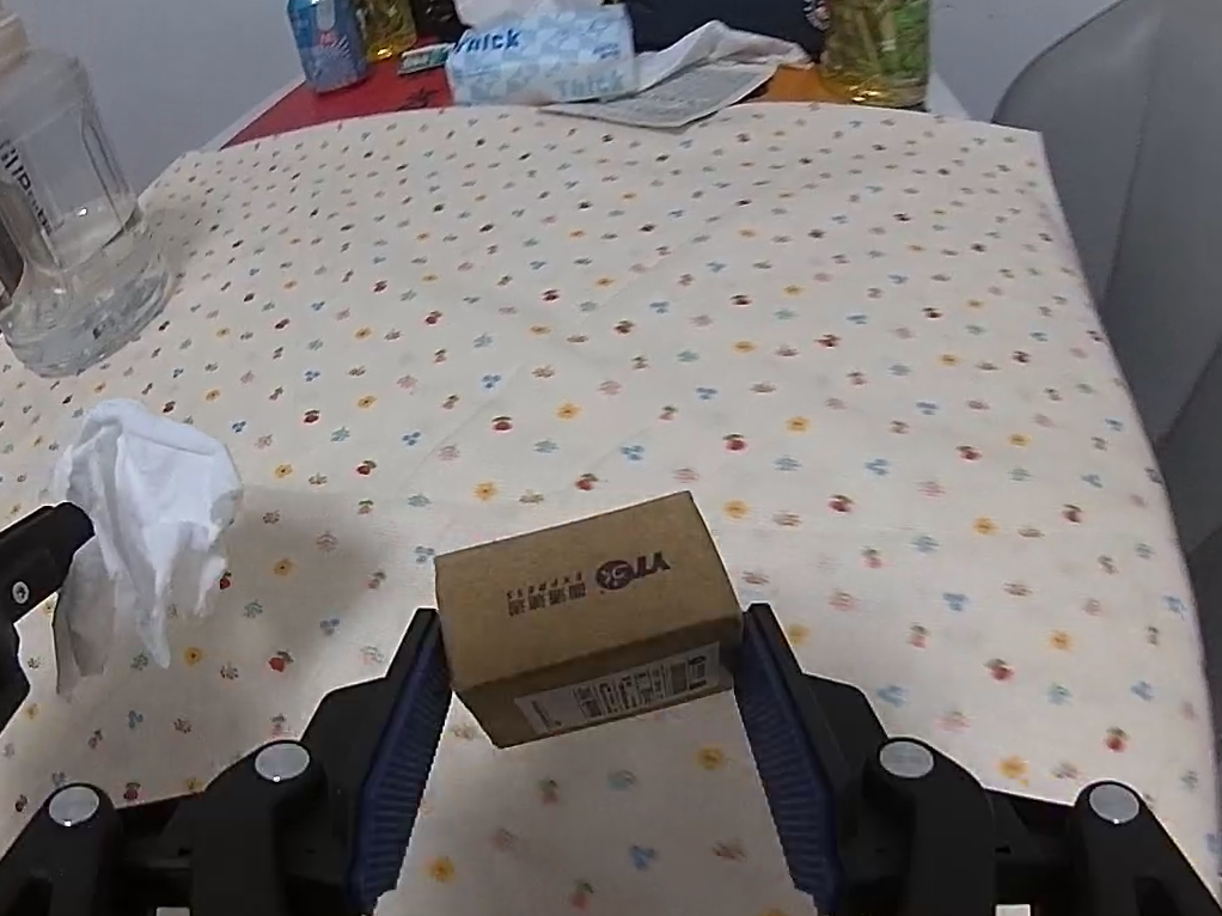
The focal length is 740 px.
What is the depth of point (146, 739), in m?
0.202
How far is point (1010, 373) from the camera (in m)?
0.277
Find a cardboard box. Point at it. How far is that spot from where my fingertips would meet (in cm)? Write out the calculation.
Where the fingertips would meet: at (593, 635), depth ~ 12.9 cm
Cardboard box: at (598, 618), depth ~ 10.9 cm
Ahead = object depth - fingertip depth = 10.9 - 12.9 = -2.0 cm
Right of the fingertips ~ 0.1 cm
Down from the fingertips ~ -0.8 cm
Distance = sqrt(ahead**2 + right**2 + down**2) = sqrt((-2.0)**2 + 0.1**2 + (-0.8)**2) = 2.2 cm
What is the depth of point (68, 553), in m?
0.152
